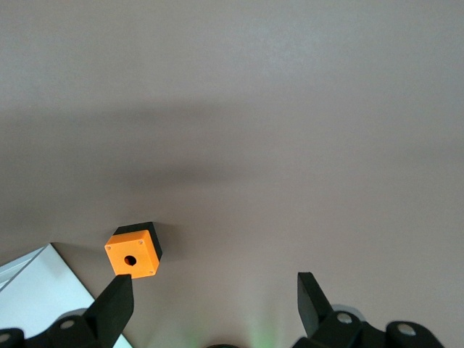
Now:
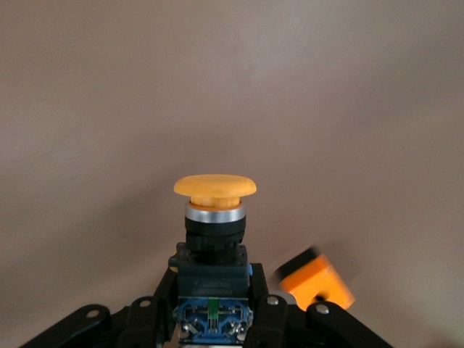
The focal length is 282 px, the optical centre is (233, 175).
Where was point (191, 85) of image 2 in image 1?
[89, 53]
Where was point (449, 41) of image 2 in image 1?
[303, 111]
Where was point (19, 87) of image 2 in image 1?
out of view
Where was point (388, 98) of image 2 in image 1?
[244, 133]
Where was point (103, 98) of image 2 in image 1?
[9, 28]
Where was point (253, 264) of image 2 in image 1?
on the gripper
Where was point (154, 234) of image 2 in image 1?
[22, 158]
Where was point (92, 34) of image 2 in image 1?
out of view
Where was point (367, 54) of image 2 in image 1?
[238, 92]
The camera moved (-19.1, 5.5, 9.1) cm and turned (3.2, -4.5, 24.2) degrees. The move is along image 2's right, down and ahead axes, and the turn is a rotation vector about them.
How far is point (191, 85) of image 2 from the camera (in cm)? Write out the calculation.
Match in image 1: (89, 53)
Lens distortion: small
Corrected for the turn = (89, 53) rotated by (-3.2, 4.5, -24.2) degrees = (86, 136)
Shift in x = 86 - 191 = -105 px
Pixels from centre = 86 - 233 = -147 px
Depth = (focal length * move right - pixels from centre * move ahead) / shift = (282 * (-19.1) - (-147) * 9.1) / (-105) = (-5386.2 - (-1337.7)) / (-105) = -4048.5 / (-105) = 38.6 cm
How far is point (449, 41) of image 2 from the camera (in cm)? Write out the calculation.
Match in image 1: (303, 111)
Lens distortion: small
Corrected for the turn = (303, 111) rotated by (-3.2, 4.5, -24.2) degrees = (296, 98)
Shift in x = 296 - 449 = -153 px
Pixels from centre = 296 - 233 = 63 px
Depth = (focal length * move right - pixels from centre * move ahead) / shift = (282 * (-19.1) - 63 * 9.1) / (-153) = (-5386.2 - 573.3) / (-153) = -5959.5 / (-153) = 39.0 cm
